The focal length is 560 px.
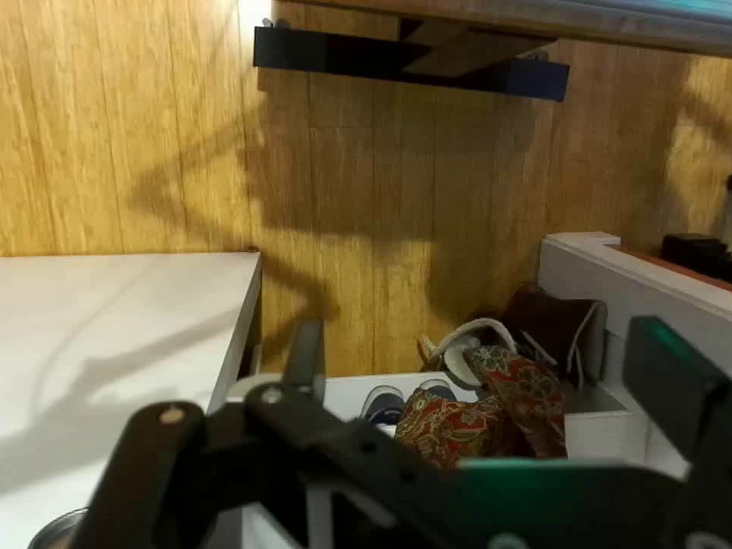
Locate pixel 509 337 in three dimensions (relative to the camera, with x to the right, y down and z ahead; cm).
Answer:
(27.7, 12.2, 107.7)

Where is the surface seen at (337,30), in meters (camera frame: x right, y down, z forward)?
(-0.057, -0.485, 1.116)

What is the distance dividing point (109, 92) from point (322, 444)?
1.190m

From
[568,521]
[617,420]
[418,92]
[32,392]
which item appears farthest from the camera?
[418,92]

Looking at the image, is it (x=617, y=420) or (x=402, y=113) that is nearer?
(x=617, y=420)

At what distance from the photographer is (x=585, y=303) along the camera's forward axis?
1091 mm

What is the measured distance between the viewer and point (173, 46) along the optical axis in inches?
43.37

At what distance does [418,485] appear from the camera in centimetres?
8.4

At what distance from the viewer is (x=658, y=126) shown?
1309 mm

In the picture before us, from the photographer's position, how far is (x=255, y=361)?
47.92 inches

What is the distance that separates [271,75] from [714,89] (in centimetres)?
102.0

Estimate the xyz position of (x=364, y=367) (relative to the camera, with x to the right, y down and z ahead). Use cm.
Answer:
(-0.5, 22.2, 133.5)

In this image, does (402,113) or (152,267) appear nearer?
(152,267)

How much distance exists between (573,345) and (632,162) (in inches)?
20.52

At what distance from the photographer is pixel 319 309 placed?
4.214ft

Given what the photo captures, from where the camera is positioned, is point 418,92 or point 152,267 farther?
point 418,92

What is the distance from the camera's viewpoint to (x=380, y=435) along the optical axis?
0.096 meters

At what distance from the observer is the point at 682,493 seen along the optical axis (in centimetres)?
7.9

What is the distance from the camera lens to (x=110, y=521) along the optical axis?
0.083 m

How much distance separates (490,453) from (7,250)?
1.022 meters

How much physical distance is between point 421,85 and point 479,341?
555 millimetres

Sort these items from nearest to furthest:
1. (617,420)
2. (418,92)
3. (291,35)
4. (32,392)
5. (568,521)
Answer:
1. (568,521)
2. (32,392)
3. (617,420)
4. (291,35)
5. (418,92)

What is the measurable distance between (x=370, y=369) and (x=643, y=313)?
0.627 meters
